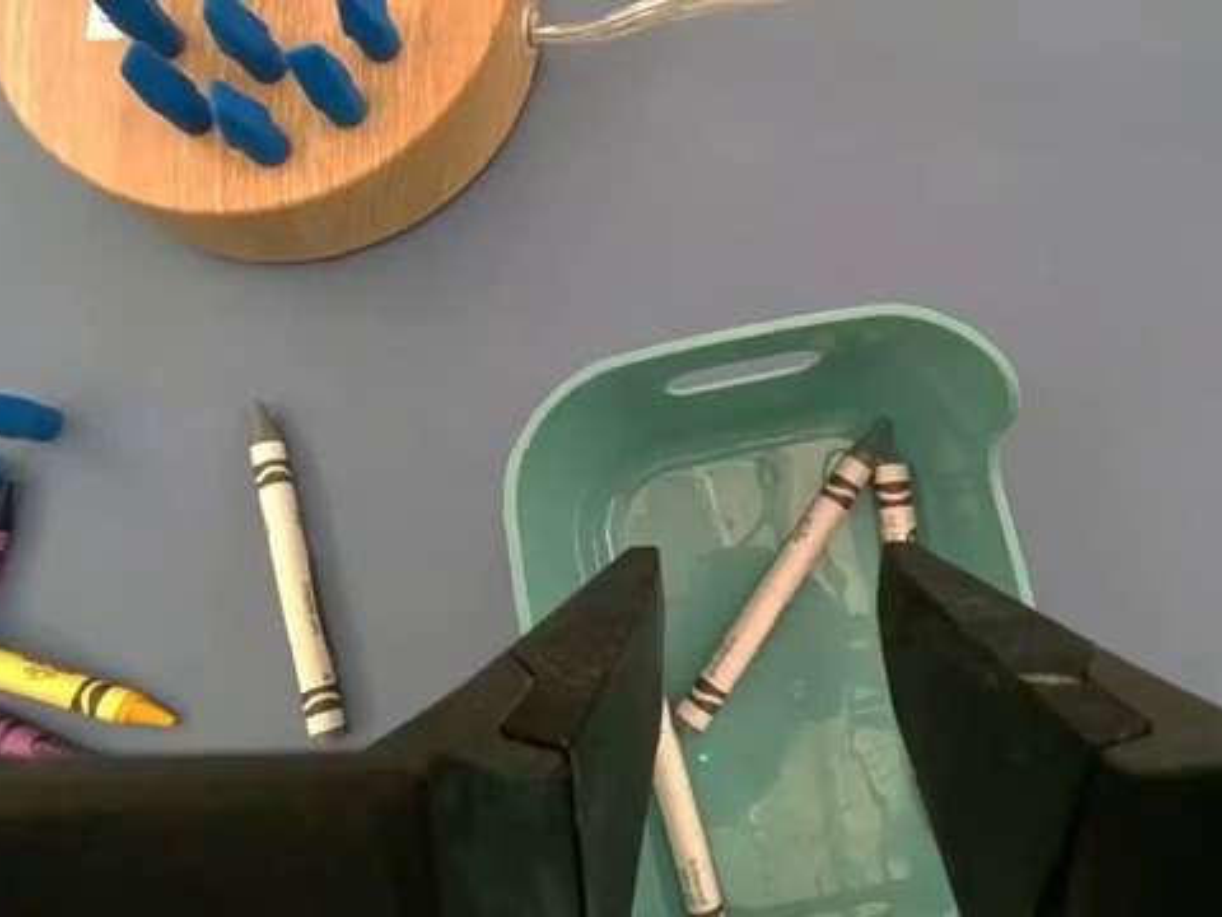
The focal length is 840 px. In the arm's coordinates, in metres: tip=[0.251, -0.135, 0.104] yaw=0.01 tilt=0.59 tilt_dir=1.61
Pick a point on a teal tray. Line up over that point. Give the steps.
Teal tray: at (838, 668)
Going straight down, the gripper lands at: (743, 623)
Gap right in the image ≈ 0.025 m
Gap up in the image ≈ -0.011 m
Image right, in the arm's axes = (cos(yaw), sin(yaw)) = (cos(0.01), sin(0.01)) = (1.000, 0.010)
Image up, in the arm's axes = (-sin(yaw), cos(yaw)) = (-0.010, 1.000)
Move = gap right · image right + gap up · image up = 0.025 · (1.000, 0.010) + (-0.011) · (-0.010, 1.000) = (0.025, -0.011) m
New position = tip + move = (0.251, -0.135) + (0.025, -0.011) = (0.276, -0.146) m
Length of the move = √(0.025² + (-0.011)²) = 0.027 m
Lined up already (within 0.02 m)? 0.027 ≥ 0.02, so no
